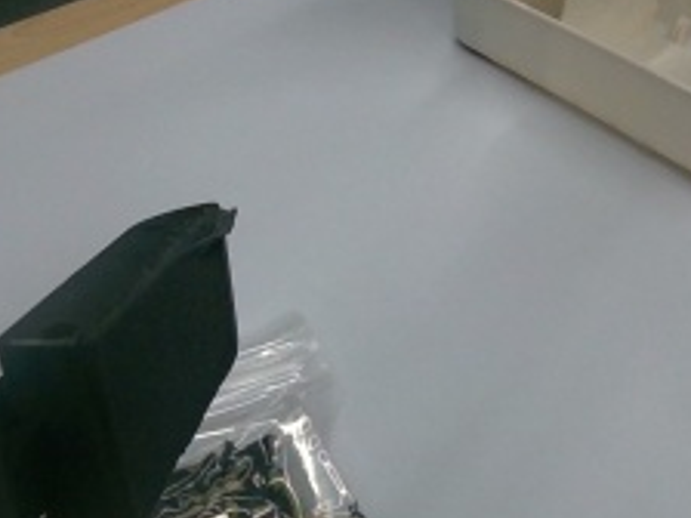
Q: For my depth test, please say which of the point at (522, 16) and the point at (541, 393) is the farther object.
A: The point at (522, 16)
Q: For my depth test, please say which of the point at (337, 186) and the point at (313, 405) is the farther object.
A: The point at (337, 186)
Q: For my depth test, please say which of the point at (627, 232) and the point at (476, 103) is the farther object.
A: The point at (476, 103)
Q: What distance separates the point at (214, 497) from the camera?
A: 8.9 inches
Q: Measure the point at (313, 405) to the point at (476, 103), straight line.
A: 8.6 inches
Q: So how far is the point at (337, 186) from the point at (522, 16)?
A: 5.7 inches
